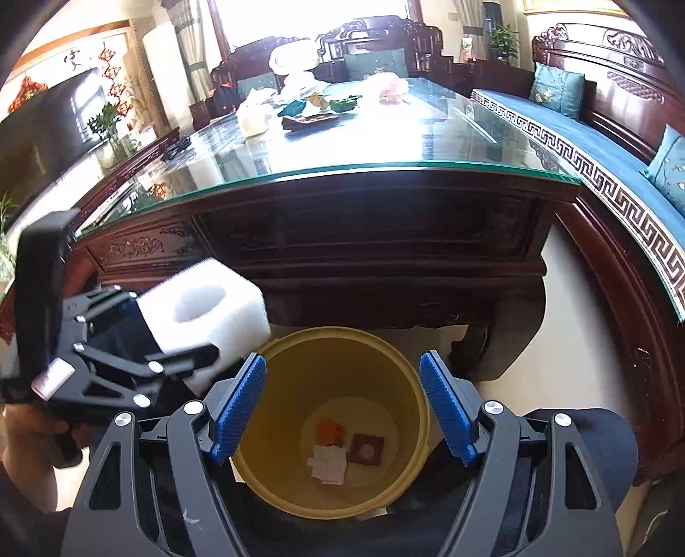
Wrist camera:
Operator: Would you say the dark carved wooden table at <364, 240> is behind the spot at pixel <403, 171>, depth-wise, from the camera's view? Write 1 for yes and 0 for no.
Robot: 1
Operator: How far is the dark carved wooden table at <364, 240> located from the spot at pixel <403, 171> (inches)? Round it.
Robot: About 4 in.
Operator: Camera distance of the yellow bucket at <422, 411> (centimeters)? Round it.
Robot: About 30 cm.
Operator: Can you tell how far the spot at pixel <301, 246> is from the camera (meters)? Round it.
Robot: About 0.34 m.
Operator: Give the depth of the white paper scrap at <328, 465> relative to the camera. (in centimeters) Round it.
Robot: About 45 cm.
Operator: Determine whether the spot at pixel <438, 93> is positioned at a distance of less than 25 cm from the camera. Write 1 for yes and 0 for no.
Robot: 0
